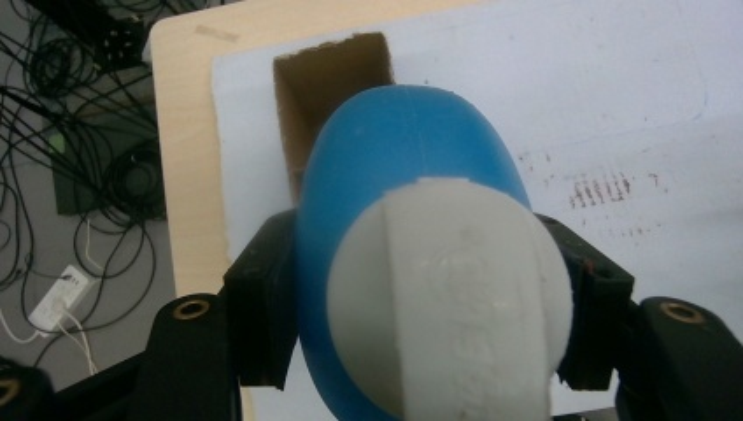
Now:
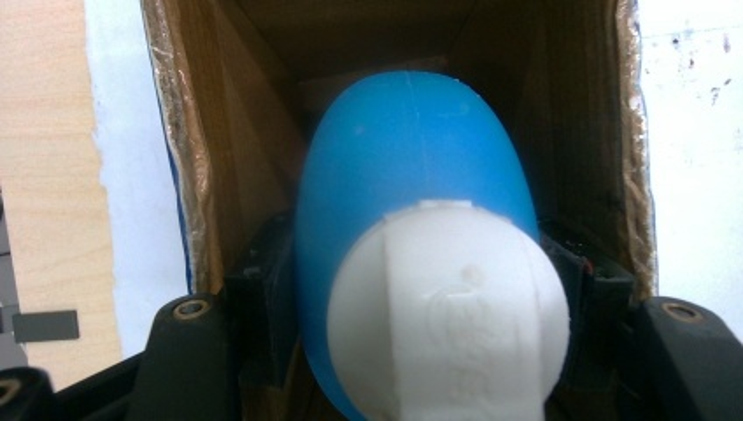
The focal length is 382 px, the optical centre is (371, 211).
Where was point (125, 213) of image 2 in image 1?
hidden
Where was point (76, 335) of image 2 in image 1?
hidden
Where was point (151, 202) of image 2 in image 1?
hidden
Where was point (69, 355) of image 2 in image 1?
hidden
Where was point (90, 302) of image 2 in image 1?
hidden
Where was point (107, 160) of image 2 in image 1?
[231, 244]
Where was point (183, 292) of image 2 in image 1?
hidden
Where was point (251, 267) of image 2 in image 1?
on the gripper
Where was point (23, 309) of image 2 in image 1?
hidden
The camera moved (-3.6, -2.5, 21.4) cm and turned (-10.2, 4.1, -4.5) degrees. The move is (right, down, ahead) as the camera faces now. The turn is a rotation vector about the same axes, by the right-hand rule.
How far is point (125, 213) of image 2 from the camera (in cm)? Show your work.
In image 1: hidden, so can't triangulate
Depth by eye ≈ 25.1 cm
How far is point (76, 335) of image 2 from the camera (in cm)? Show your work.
In image 1: hidden, so can't triangulate
Depth by eye ≈ 26.9 cm
